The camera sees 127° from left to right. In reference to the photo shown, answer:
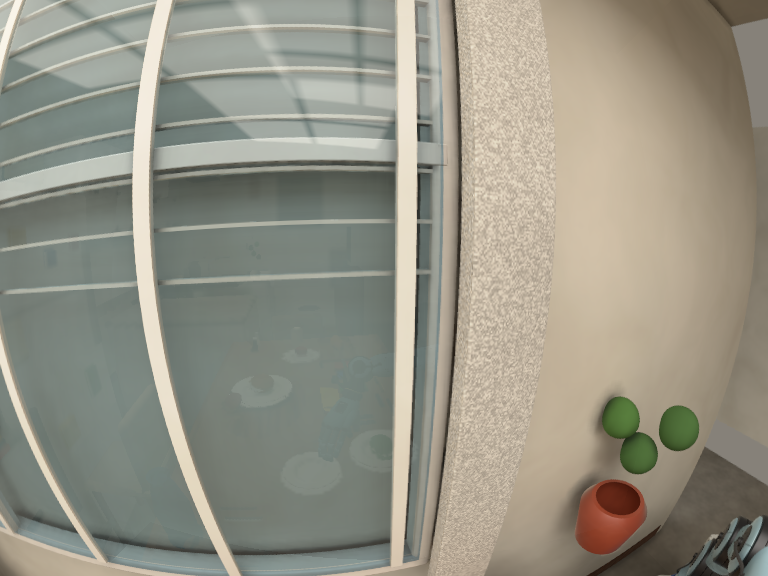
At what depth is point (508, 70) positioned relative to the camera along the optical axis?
14.43 inches

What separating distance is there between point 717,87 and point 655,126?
23.96 inches

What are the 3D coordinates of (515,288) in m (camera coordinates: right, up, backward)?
(0.170, -0.001, -0.426)

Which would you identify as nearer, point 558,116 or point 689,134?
point 558,116

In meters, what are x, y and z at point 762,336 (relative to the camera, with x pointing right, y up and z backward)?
(3.237, -0.415, -1.653)

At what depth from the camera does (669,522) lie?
4.039ft

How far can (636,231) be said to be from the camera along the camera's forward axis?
2.082 feet

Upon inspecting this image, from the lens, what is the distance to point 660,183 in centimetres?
63.4

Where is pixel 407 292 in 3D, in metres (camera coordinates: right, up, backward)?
(0.030, -0.006, -0.441)

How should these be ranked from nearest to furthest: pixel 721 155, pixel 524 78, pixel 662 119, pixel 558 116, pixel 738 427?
pixel 524 78 → pixel 558 116 → pixel 662 119 → pixel 721 155 → pixel 738 427

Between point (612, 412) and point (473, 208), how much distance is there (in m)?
0.653

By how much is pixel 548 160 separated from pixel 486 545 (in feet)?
2.300

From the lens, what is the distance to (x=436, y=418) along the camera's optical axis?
509 mm

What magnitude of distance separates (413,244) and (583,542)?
924mm

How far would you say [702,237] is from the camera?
72.4cm

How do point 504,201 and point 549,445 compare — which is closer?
point 504,201

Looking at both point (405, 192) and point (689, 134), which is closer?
point (405, 192)

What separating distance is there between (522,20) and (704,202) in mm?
856

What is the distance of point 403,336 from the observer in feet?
1.481

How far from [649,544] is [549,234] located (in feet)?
6.865

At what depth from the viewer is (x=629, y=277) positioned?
0.653 metres

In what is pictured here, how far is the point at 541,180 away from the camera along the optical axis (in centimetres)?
40.6

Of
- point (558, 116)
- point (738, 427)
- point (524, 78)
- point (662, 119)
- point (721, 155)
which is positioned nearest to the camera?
point (524, 78)
